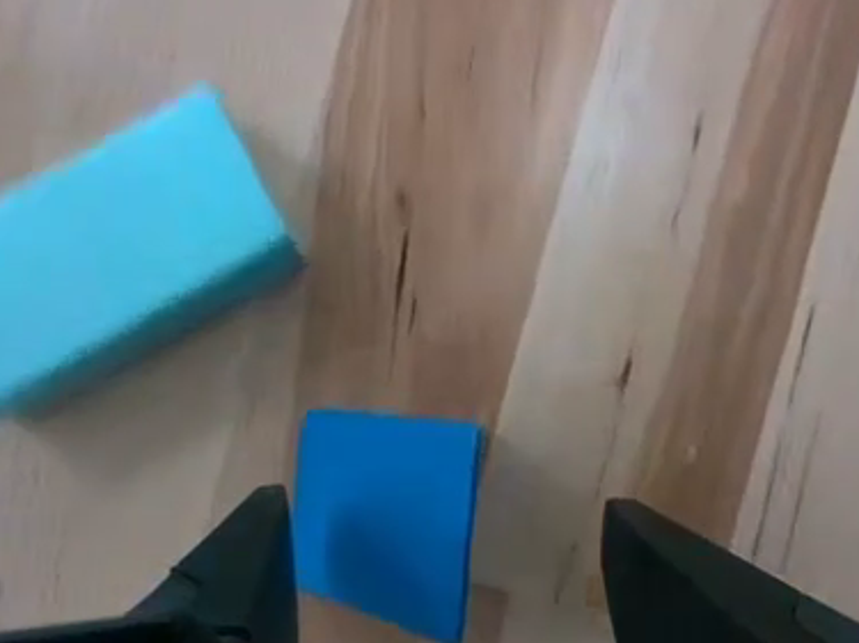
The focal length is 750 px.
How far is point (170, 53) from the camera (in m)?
0.132
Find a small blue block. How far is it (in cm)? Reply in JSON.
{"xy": [385, 465], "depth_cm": 11.2}
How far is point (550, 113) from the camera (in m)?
0.130
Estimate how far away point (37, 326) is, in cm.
11.7
